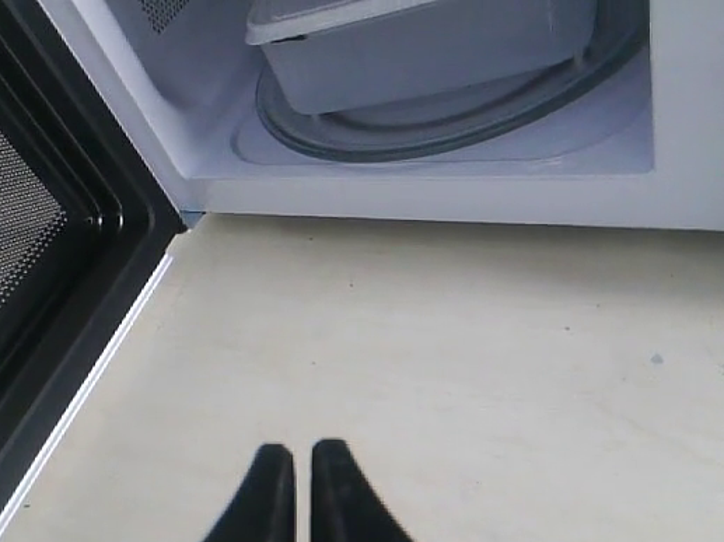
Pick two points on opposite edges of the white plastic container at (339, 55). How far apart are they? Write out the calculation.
Actual span ≈ 16.1 cm
Opposite edges: (266, 57), (572, 57)
Apparent span = 572 − 266 = 306 px
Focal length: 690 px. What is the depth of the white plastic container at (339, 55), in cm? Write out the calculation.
Distance from the camera = focal length × actual span ÷ apparent span = 690 × 16.1 ÷ 306 = 36.3 cm
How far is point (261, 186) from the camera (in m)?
0.42
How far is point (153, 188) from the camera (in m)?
0.44
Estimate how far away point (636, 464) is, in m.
0.27
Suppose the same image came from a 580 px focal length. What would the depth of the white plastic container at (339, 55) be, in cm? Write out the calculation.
Distance from the camera = focal length × actual span ÷ apparent span = 580 × 16.1 ÷ 306 = 30.5 cm
